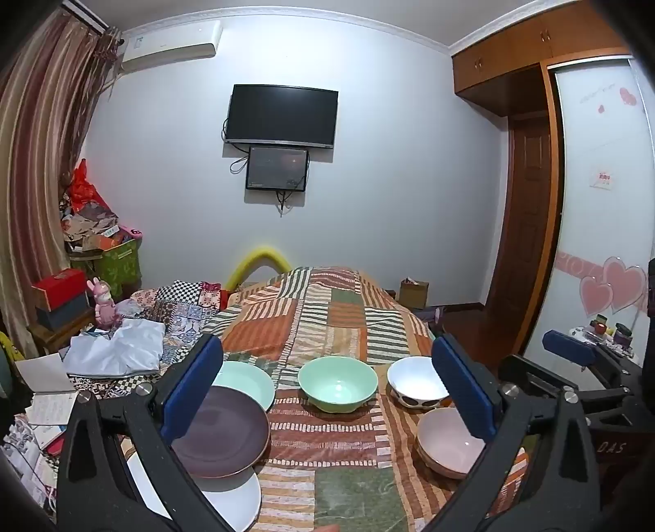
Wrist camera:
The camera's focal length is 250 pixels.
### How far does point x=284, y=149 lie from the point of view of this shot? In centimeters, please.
148.1 cm

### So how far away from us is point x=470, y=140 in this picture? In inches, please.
70.0 in

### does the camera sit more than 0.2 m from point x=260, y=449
yep

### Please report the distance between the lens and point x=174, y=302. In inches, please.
38.4 in

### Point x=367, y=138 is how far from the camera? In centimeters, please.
162.7 cm

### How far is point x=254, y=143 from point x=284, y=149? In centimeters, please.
20.4 cm

